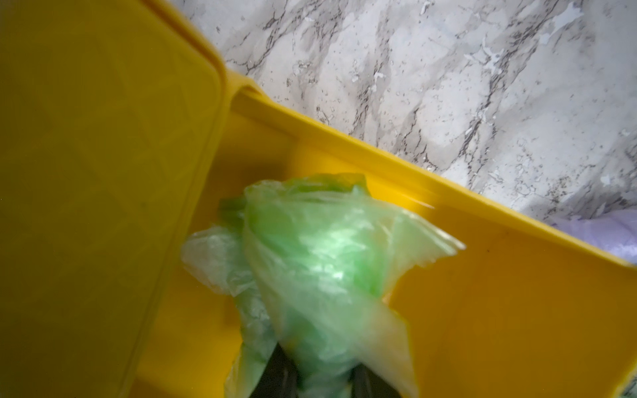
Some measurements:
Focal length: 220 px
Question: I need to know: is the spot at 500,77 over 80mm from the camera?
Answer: yes

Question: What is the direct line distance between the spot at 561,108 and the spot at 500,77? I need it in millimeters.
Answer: ~52mm

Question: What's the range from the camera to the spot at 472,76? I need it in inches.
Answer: ~7.3in

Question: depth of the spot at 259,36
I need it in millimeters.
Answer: ~210mm

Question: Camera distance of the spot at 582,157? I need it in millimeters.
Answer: ~176mm

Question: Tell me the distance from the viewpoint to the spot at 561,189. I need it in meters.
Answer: ~0.180m

